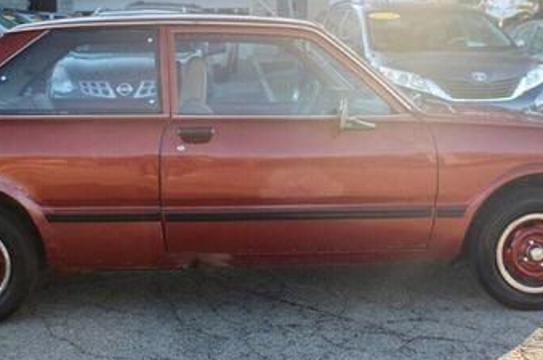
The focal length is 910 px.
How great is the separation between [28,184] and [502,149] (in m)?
2.35

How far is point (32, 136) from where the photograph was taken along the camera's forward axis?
4371 millimetres

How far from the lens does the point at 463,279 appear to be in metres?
5.31

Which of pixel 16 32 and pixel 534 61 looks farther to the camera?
pixel 534 61

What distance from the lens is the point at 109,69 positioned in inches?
180

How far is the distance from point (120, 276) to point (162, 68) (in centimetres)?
147

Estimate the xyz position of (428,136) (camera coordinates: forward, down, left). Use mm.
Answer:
(4534, -217, -783)

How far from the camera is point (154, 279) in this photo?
531 centimetres

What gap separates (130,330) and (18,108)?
4.06 ft

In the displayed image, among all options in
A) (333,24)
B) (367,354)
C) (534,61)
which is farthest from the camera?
(333,24)

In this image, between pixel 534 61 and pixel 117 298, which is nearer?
pixel 117 298

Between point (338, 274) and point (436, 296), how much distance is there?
636mm

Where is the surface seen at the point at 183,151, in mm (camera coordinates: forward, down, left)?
(4382, -140, 428)

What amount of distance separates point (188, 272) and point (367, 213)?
1.40 meters

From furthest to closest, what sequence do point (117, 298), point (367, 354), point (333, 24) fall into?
point (333, 24)
point (117, 298)
point (367, 354)

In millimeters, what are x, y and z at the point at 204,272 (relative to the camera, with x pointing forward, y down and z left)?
(5408, 552, 401)

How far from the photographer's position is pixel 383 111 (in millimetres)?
4601

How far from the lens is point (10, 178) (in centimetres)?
434

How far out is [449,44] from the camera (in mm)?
9951

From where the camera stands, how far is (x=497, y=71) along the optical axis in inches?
354

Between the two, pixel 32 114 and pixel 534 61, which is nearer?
pixel 32 114

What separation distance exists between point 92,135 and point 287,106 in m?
1.00

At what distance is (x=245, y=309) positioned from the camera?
15.7ft
